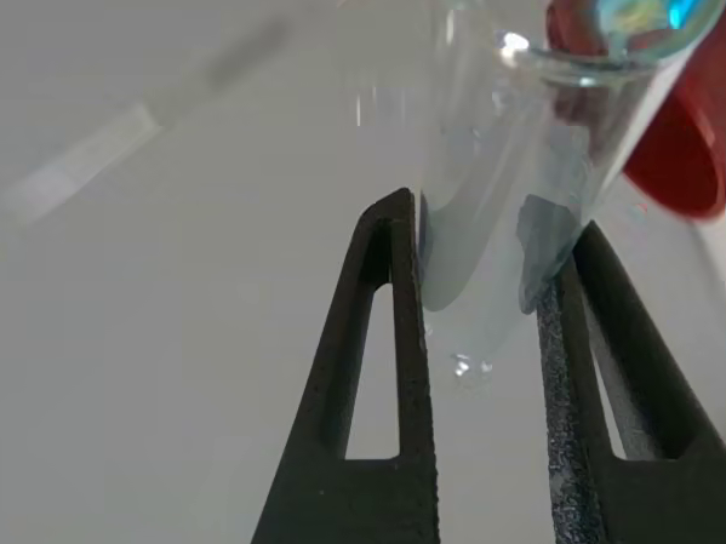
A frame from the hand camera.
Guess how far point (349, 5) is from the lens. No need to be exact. 39 centimeters or so.
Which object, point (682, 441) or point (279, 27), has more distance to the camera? Point (279, 27).
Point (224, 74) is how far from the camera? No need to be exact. About 38 centimeters.
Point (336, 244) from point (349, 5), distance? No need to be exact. About 13 centimeters.
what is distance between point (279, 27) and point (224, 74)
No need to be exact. That's roughly 4 centimeters.
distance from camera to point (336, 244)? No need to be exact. That's 44 centimeters.
